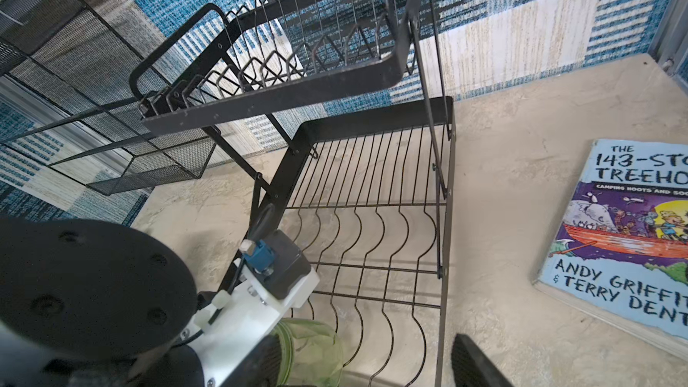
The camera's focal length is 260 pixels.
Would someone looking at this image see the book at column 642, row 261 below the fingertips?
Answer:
No.
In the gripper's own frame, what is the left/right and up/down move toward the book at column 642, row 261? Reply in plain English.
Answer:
The alignment correction needed for the book at column 642, row 261 in the gripper frame is 25.4 centimetres to the right and 6.2 centimetres down.
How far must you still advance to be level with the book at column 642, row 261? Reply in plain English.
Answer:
Moving straight along its axis, the tool tip reaches the level of the book at column 642, row 261 after 13.2 centimetres.
